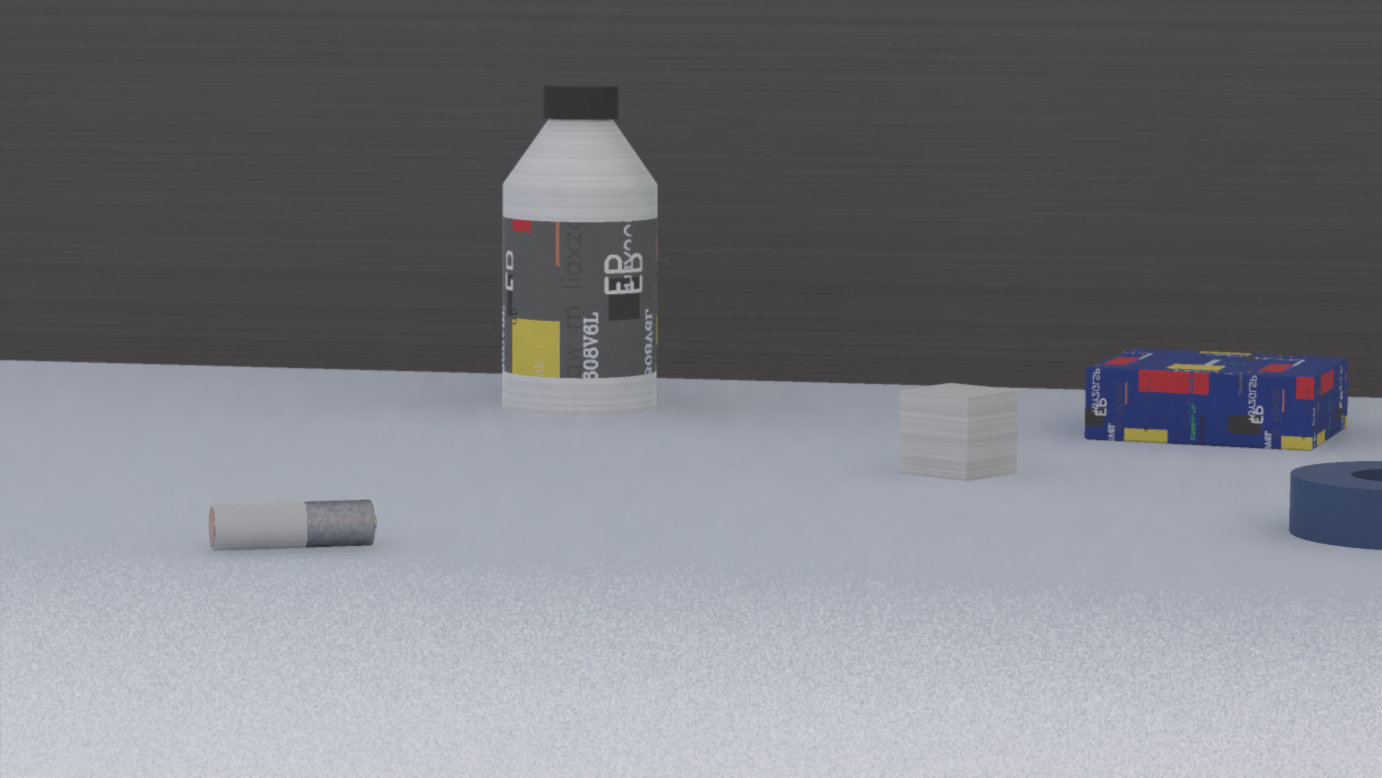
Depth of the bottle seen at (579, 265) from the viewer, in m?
1.55
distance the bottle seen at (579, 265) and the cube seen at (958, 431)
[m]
0.23
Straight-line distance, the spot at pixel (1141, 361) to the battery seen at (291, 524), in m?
0.43
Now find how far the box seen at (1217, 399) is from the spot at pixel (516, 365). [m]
0.28
